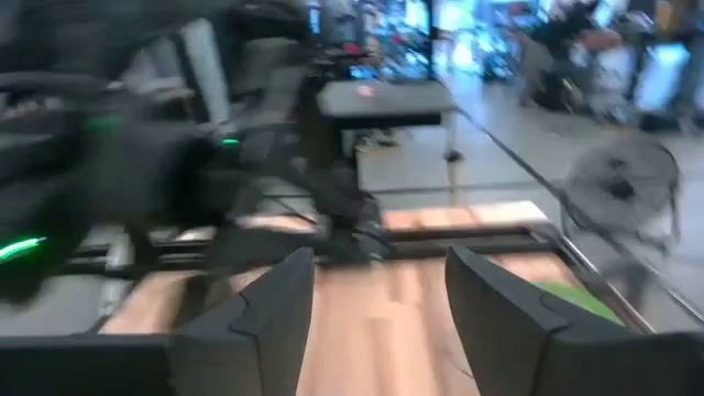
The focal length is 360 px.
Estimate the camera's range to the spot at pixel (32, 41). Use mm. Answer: Approx. 171 mm
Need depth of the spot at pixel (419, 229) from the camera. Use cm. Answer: Approx. 68.3 cm
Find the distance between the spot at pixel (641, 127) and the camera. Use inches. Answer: Approx. 140.0 in
